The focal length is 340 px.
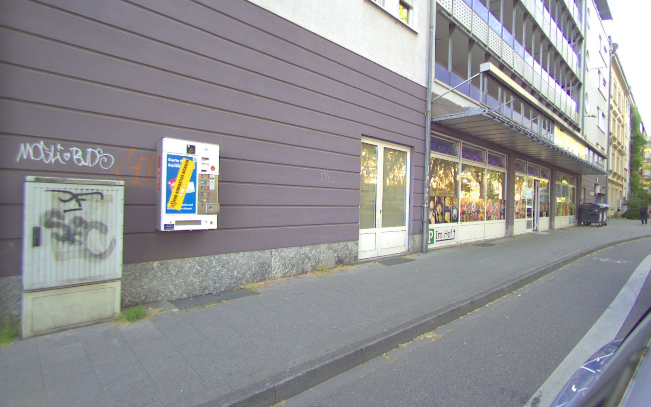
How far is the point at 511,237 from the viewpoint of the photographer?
39.5 ft

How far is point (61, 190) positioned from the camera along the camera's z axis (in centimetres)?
310

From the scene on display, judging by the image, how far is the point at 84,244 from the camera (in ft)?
10.6

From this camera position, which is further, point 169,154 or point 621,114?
point 621,114

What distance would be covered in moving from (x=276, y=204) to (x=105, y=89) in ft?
8.44

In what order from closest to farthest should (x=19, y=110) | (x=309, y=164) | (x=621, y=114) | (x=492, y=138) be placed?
(x=19, y=110)
(x=309, y=164)
(x=492, y=138)
(x=621, y=114)

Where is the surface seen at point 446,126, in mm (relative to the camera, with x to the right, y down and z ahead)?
(3326, -1857, 8914)

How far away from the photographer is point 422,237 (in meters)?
8.17

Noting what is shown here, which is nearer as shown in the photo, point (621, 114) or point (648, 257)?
point (648, 257)

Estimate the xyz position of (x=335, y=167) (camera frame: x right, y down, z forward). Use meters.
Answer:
(0.26, -0.55, 6.04)

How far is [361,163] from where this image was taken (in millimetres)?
6788

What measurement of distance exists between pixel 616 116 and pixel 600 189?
10300mm

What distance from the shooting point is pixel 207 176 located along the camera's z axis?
411 cm

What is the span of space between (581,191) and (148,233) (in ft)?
83.6

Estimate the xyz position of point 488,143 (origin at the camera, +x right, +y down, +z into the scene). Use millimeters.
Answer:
(5388, -1744, 10833)

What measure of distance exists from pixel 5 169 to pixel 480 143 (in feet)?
36.6

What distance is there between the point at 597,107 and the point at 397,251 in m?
26.1

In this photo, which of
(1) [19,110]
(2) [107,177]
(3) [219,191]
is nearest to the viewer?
(1) [19,110]

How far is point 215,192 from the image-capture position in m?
4.19

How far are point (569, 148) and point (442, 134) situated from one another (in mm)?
6481

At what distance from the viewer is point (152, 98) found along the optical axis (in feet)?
12.9

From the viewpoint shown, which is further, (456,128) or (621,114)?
(621,114)

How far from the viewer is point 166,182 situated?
150 inches
